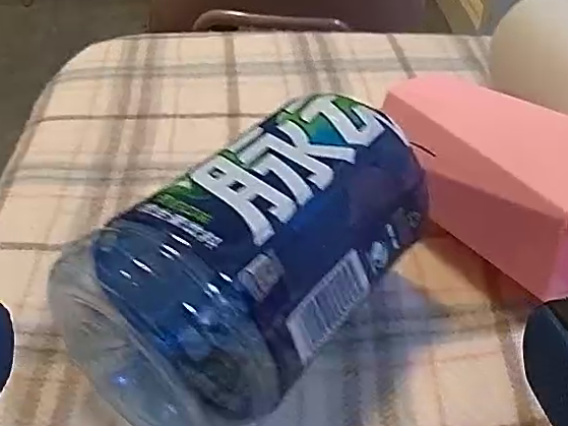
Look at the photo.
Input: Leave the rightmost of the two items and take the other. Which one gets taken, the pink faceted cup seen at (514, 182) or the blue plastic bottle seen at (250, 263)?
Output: the blue plastic bottle
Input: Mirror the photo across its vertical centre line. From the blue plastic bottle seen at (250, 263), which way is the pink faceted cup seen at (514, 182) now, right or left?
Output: left
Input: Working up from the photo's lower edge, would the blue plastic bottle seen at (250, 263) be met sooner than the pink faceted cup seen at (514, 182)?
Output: yes
